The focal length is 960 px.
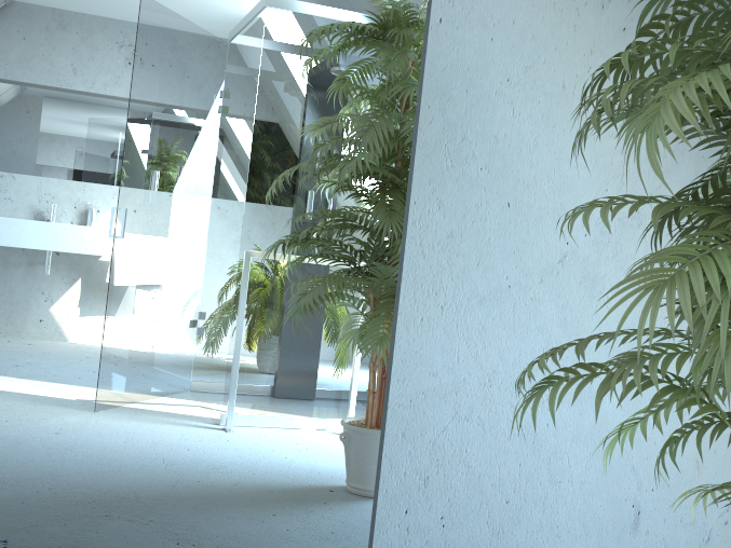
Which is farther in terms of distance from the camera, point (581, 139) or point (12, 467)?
point (12, 467)

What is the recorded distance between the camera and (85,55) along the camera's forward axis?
89.3 inches

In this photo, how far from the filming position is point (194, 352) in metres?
2.39

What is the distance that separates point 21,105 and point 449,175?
1.09 m

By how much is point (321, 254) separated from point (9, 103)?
83cm

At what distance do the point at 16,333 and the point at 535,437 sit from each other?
139 cm

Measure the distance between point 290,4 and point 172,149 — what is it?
479 millimetres

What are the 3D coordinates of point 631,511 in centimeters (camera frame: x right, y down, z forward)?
(77, 69, 279)

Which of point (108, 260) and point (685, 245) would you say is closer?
point (685, 245)

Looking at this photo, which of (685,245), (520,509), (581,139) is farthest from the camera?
(520,509)

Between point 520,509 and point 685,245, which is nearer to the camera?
point 685,245

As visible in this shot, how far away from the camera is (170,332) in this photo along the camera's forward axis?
236cm

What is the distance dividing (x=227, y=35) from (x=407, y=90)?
0.49m

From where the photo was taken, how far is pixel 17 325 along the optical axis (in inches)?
88.6

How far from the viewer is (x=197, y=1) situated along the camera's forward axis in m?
2.34

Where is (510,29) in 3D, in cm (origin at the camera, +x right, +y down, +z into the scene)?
(40, -67, 259)

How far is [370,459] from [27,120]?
1208 millimetres

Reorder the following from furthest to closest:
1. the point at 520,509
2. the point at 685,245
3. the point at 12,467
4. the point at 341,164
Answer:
the point at 520,509 > the point at 341,164 > the point at 12,467 > the point at 685,245

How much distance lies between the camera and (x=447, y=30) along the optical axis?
2536 mm

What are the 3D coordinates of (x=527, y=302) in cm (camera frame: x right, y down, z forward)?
(45, 8, 265)

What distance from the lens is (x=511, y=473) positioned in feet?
8.74

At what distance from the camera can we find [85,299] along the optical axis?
2.30m

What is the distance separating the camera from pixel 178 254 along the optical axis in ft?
7.74
